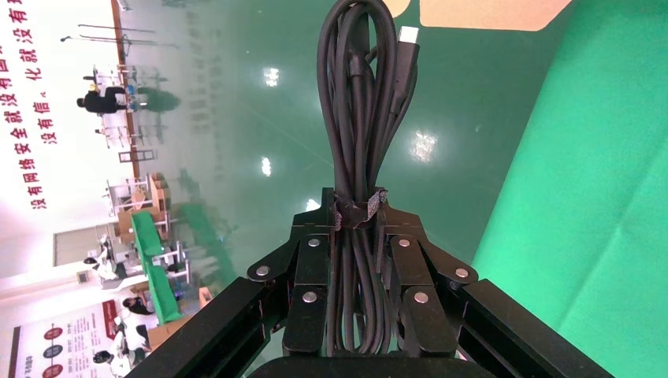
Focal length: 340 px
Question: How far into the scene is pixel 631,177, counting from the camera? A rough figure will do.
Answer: Estimated at 32 centimetres.

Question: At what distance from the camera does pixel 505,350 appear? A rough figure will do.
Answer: Pixel 505,350 sits about 9 centimetres away.

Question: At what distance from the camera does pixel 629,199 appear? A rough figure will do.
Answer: Depth: 33 centimetres.

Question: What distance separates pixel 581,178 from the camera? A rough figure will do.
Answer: That's 36 centimetres.

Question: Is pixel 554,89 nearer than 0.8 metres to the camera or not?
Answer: yep

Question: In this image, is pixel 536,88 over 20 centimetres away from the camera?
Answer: yep

